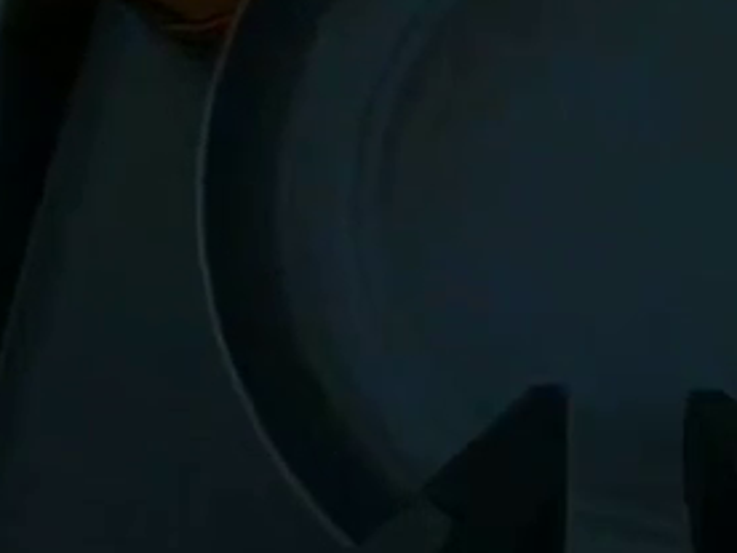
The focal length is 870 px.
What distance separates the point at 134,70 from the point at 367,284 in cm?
11.2

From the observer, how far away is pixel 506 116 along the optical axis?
0.801ft

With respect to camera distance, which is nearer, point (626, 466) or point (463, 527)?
point (463, 527)

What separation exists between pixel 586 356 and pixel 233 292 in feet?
0.301

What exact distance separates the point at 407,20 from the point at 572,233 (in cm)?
8.0

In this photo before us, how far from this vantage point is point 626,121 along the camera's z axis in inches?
9.17

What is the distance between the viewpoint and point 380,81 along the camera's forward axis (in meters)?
0.254

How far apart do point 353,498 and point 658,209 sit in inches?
4.27

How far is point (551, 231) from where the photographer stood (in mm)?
233

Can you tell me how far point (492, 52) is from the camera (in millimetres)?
249

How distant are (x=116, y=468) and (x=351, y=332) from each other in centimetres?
8.0

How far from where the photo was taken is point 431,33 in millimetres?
254

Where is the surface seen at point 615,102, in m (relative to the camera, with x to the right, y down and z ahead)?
(0.069, -0.049, 0.235)

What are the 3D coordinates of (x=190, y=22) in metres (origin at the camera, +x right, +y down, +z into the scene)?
(-0.052, -0.078, 0.283)

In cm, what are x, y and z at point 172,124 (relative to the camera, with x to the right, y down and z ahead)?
(-5.8, -4.7, 28.7)

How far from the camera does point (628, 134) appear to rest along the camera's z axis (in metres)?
0.232

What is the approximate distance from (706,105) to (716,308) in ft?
0.188

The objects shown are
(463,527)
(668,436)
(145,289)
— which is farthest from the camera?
(145,289)

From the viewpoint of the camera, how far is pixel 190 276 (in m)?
0.271

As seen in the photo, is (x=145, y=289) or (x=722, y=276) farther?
(x=145, y=289)

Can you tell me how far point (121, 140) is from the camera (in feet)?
0.952

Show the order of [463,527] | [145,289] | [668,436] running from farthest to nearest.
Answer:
1. [145,289]
2. [668,436]
3. [463,527]

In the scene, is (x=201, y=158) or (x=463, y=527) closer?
(x=463, y=527)
